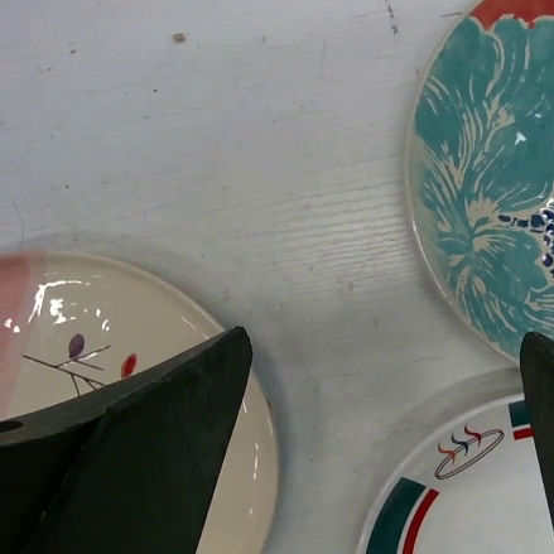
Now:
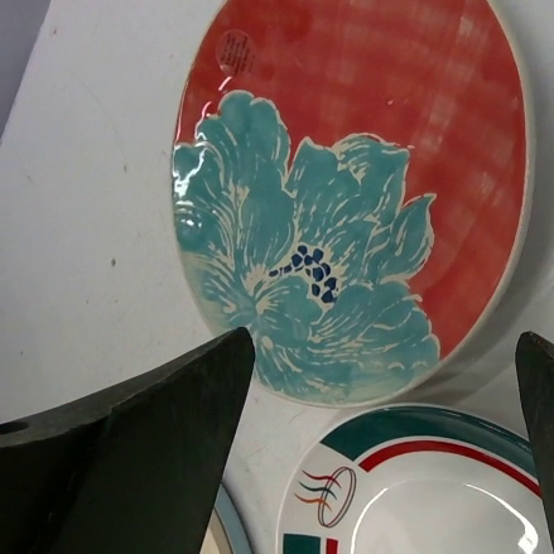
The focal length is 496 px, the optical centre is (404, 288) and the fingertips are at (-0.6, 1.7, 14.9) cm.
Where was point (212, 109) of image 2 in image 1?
[528, 16]
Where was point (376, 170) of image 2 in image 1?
out of view
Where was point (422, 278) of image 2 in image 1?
out of view
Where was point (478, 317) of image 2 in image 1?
out of view
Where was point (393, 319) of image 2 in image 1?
out of view
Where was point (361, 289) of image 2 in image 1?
out of view
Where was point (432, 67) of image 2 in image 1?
out of view
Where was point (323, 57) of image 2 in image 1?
out of view
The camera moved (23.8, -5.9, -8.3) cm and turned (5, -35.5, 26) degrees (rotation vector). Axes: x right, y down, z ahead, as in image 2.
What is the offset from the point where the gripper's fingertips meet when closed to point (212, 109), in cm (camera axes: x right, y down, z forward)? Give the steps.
Same point in image 1: (528, 16)
Lens distortion: small
Corrected for the turn = (528, 16) rotated by (-5, 35.5, -26) degrees = (746, -122)
Parallax in x = 746 - 212 = 534 px
Pixels from centre = 746 - 404 = 342 px
Depth = (focal length * move right - pixels from centre * move ahead) / parallax = (496 * 23.8 - 342 * (-8.3)) / 534 = (11804.8 - (-2838.6)) / 534 = 14643.4 / 534 = 27.4 cm
Right of the camera: about -10.6 cm
Down from the camera: about -10.0 cm
Offset = (right, down, depth) - fingertips = (-10.6, -10.0, 27.4) - (-0.6, 1.7, 14.9) = (-10.0, -11.7, 12.5) cm
Between the fingers? no
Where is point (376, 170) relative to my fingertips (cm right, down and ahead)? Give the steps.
Same point in image 1: out of view, so can't triangulate
Depth by eye: about 22.7 cm
Right of the camera = (x - centre x) * depth / focal length = (376 - 404) * 22.7 / 496 = -1.3 cm
Down from the camera = (y - centre y) * depth / focal length = (170 - 288) * 22.7 / 496 = -5.4 cm
Offset = (right, down, depth) - fingertips = (-1.3, -5.4, 22.7) - (-0.6, 1.7, 14.9) = (-0.7, -7.1, 7.8) cm
Between the fingers? no
